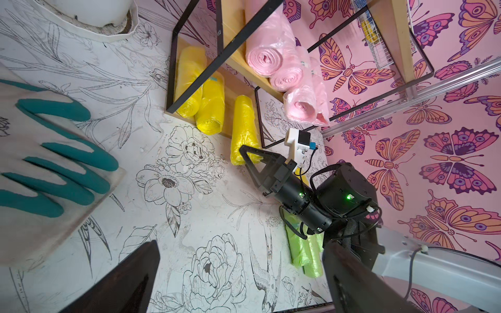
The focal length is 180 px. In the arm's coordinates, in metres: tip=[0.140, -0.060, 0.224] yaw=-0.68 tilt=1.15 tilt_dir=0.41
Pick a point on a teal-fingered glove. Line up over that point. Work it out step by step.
Teal-fingered glove: pixel (40, 150)
Going straight down, the gripper lands at: (124, 251)
Gap right in the picture ≈ -0.110 m
Gap up in the picture ≈ 0.088 m
Picture right, in the arm's axes = (cos(yaw), sin(yaw)) = (cos(-0.68), sin(-0.68)) = (0.778, -0.629)
Picture up, in the arm's axes = (-sin(yaw), cos(yaw)) = (0.629, 0.778)
Move = gap right × picture right + gap up × picture up = -0.110 × (0.778, -0.629) + 0.088 × (0.629, 0.778) = (-0.030, 0.138) m
Target = tip + move = (0.140, -0.060) + (-0.030, 0.138) = (0.110, 0.078) m
Distance to move = √((-0.030)² + 0.138²) = 0.141 m
Lined up before the move (within 0.02 m)? 0.141 ≥ 0.02, so no
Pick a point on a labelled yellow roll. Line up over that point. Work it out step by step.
Labelled yellow roll: pixel (192, 64)
Going straight down, the gripper lands at: (124, 251)
Gap right in the picture ≈ 0.020 m
Gap up in the picture ≈ 0.304 m
Picture right, in the arm's axes = (cos(yaw), sin(yaw)) = (cos(-0.68), sin(-0.68)) = (0.778, -0.629)
Picture up, in the arm's axes = (-sin(yaw), cos(yaw)) = (0.629, 0.778)
Move = gap right × picture right + gap up × picture up = 0.020 × (0.778, -0.629) + 0.304 × (0.629, 0.778) = (0.207, 0.224) m
Target = tip + move = (0.140, -0.060) + (0.207, 0.224) = (0.347, 0.164) m
Distance to move = √(0.207² + 0.224²) = 0.305 m
Lined up before the move (within 0.02 m)? 0.305 ≥ 0.02, so no
